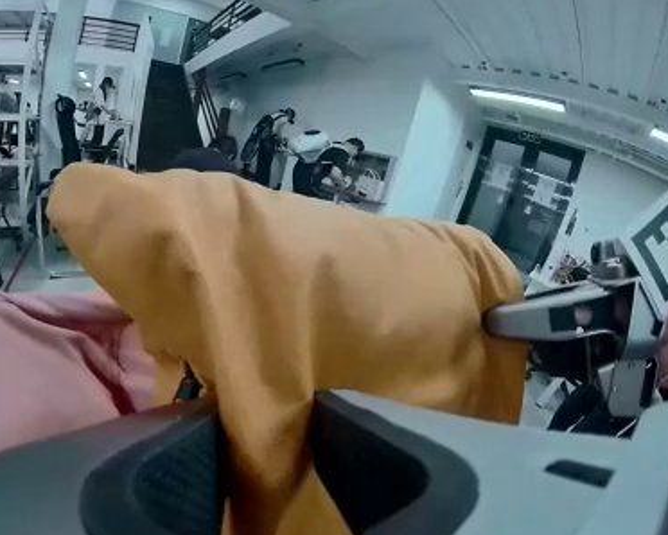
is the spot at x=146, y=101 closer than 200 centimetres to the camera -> No
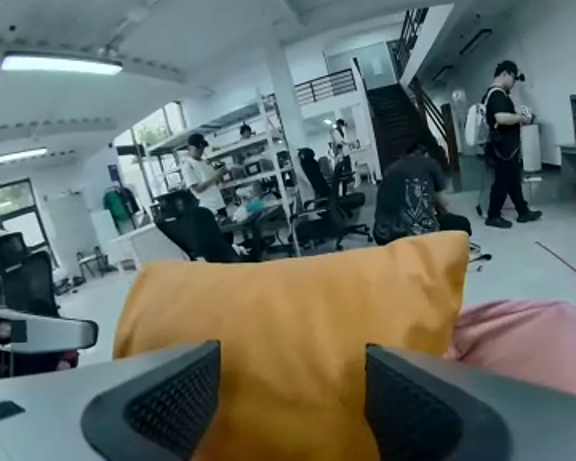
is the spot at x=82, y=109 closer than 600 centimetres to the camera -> Yes
